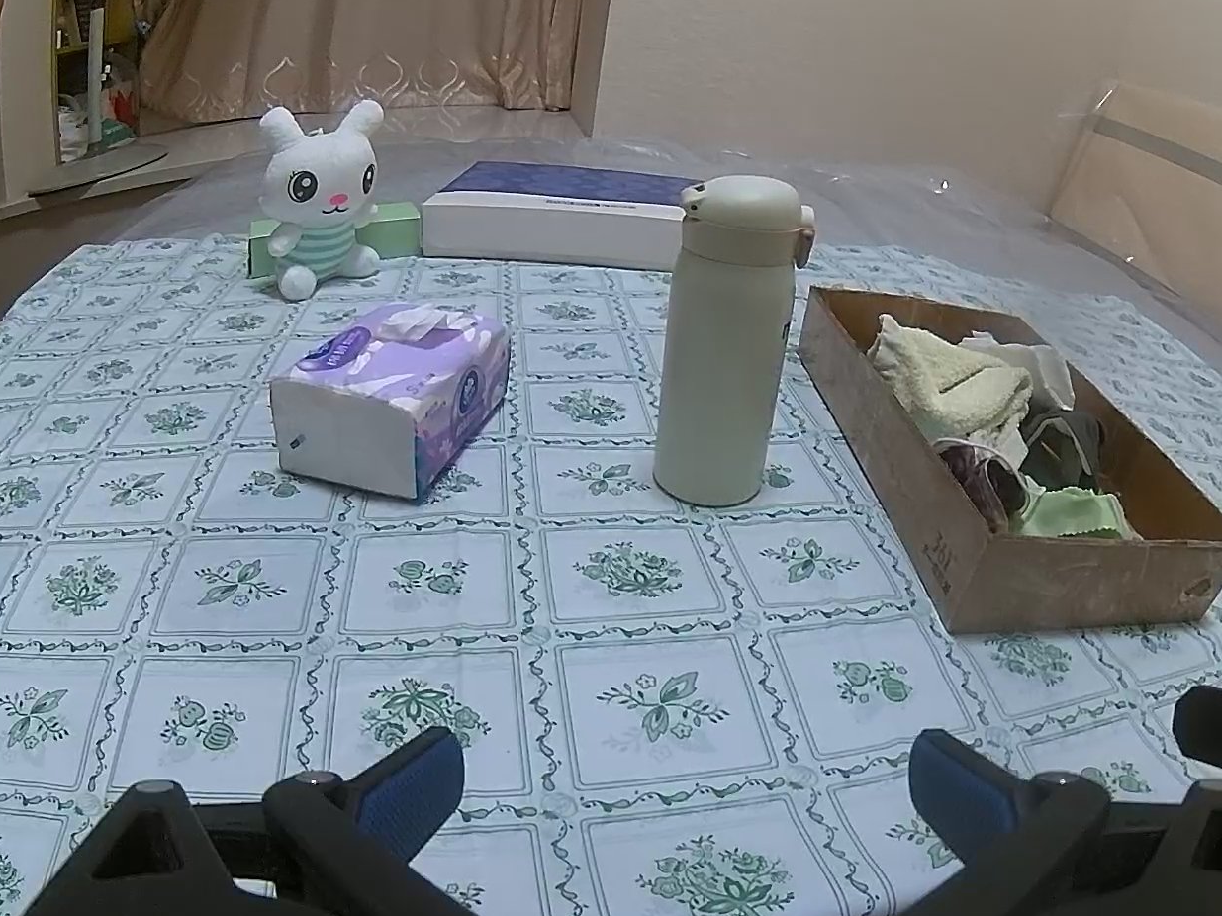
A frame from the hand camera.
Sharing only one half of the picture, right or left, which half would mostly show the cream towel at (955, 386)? right
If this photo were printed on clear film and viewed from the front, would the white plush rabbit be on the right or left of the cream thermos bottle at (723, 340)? left
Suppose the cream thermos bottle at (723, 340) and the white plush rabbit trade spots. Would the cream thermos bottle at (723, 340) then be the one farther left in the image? yes
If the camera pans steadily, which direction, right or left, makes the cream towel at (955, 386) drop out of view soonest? left
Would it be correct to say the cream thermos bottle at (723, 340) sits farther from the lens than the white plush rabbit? no
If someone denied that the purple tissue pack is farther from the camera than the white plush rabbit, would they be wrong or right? right
